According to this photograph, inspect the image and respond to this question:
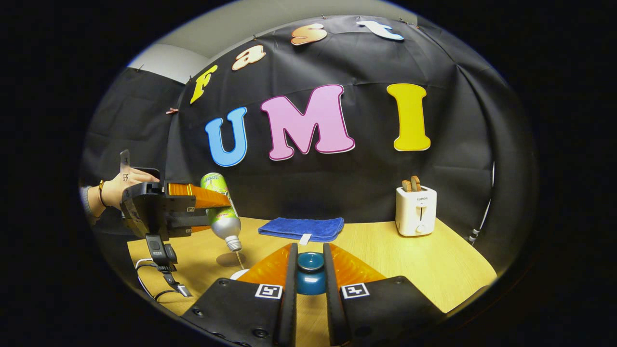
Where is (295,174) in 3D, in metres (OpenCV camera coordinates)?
(-0.067, -0.016, 0.696)

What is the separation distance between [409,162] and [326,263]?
1.887ft

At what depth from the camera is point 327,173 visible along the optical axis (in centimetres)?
64.8

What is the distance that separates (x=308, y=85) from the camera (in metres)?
0.587

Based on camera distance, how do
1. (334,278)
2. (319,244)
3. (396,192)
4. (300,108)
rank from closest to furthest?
1. (334,278)
2. (319,244)
3. (396,192)
4. (300,108)

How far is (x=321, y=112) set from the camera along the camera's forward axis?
1.932 feet

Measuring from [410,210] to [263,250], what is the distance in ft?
1.686

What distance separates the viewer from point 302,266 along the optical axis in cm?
9.9

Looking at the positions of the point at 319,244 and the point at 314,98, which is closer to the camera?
the point at 319,244

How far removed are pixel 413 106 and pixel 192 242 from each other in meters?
1.130

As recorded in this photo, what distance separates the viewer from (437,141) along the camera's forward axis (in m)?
0.436

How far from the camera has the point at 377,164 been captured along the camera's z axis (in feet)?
1.850

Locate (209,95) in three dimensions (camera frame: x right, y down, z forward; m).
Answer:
(-0.756, -0.701, 0.815)

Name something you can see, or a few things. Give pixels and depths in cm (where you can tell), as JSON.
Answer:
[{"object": "teal teacup lid", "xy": [310, 272], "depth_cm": 9.5}, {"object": "folded blue towel", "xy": [301, 228], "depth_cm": 64.3}, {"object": "cable", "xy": [140, 277]}, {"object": "wooden table", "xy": [434, 270]}, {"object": "white toaster", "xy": [416, 209], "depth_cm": 37.6}, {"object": "bottle", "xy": [225, 225]}]

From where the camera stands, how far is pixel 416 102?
16.53 inches

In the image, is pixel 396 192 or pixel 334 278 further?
pixel 396 192

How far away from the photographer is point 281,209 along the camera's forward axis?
766 mm

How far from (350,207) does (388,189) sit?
0.188 meters
